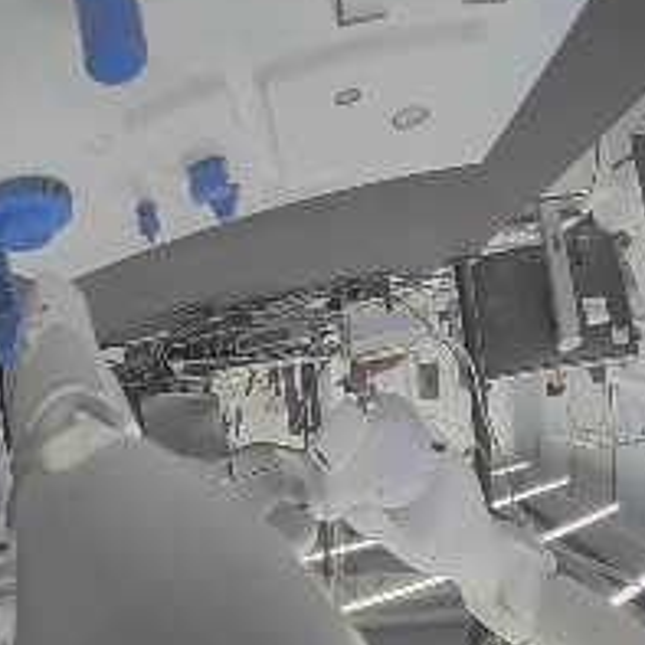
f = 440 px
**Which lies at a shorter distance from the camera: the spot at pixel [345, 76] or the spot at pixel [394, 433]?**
the spot at pixel [345, 76]

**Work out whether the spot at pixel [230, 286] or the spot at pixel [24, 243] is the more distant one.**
the spot at pixel [230, 286]

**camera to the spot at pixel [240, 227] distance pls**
41.0 cm

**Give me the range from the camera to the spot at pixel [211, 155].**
25.3 cm

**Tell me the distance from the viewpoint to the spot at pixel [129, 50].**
9.8 cm

